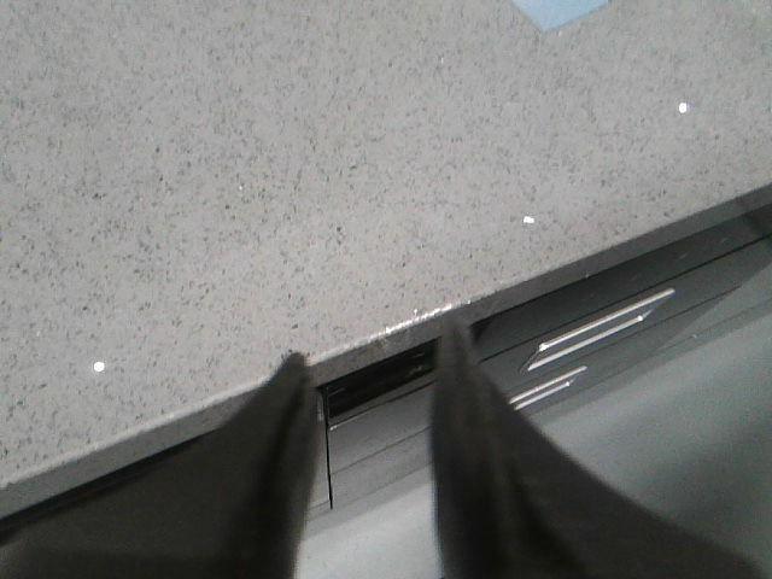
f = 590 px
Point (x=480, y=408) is 7.2in above the counter.
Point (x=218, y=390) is 0.0in above the counter.
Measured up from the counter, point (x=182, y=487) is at 7.7in.
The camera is 10.7in above the counter.
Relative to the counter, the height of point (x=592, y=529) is 8.1in.
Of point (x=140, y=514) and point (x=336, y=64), point (x=140, y=514) is higher.
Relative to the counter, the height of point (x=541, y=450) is 7.5in.
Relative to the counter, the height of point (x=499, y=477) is 7.6in.
